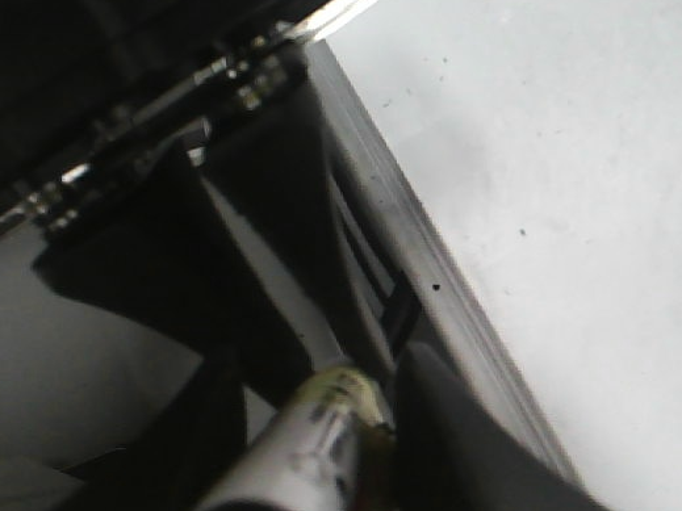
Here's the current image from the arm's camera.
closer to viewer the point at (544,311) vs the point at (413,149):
The point at (544,311).
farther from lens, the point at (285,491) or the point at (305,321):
The point at (305,321).
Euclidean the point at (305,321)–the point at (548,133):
123 millimeters.
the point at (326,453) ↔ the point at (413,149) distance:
207 millimeters.
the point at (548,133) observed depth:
238 millimeters.
